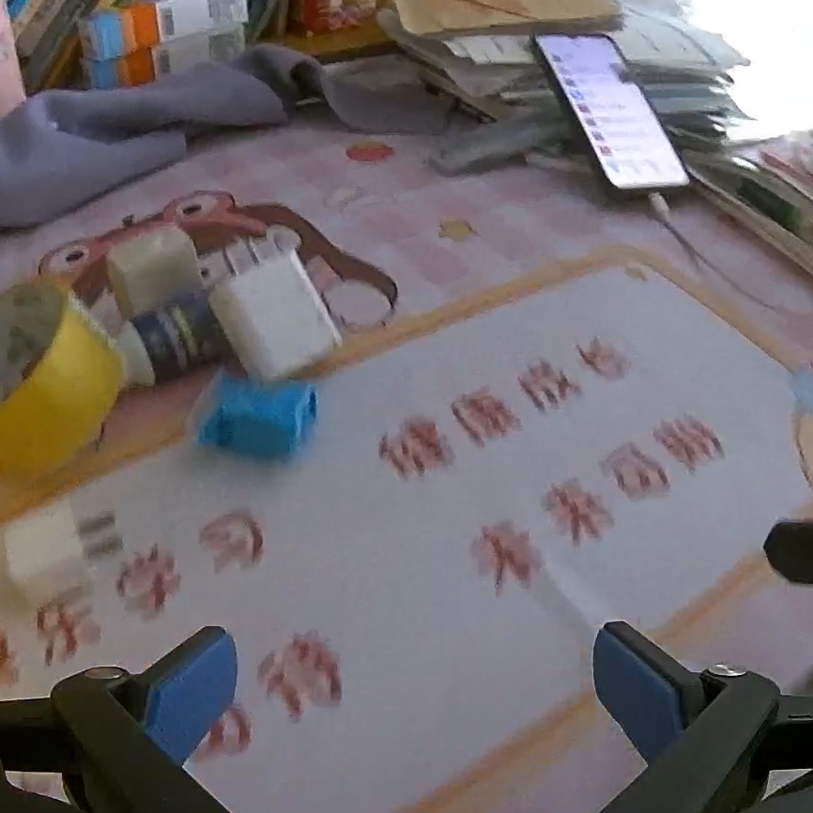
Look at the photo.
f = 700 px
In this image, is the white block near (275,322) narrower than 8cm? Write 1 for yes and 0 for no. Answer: 1
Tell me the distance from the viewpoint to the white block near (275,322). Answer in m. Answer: around 0.296m
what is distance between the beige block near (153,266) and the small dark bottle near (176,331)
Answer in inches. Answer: around 1.4in
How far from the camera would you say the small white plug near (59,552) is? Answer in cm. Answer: around 22.9cm
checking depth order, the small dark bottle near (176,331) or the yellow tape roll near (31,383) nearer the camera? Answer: the yellow tape roll
